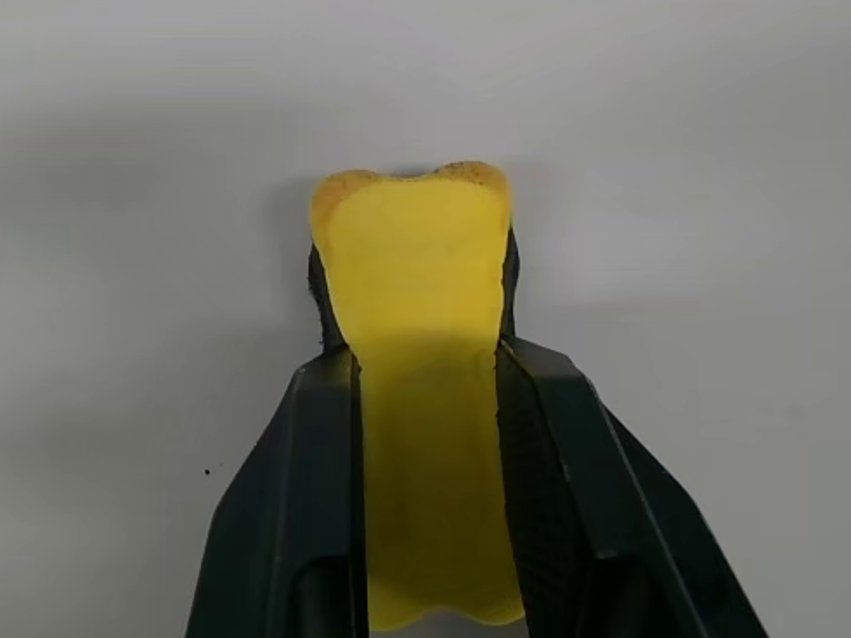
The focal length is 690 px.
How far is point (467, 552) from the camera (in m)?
0.090
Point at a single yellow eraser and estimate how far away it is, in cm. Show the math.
Position in the image: (420, 394)
Endpoints: (409, 175), (429, 611)
Apparent size = √((429 − 409)² + (611 − 175)²) = 436 px
Physical size ≈ 6.0 cm
Depth = focal length × physical size / apparent size = 690 × 6.0 / 436 = 9.5 cm
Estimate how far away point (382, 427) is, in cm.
9.2
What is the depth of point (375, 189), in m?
0.099
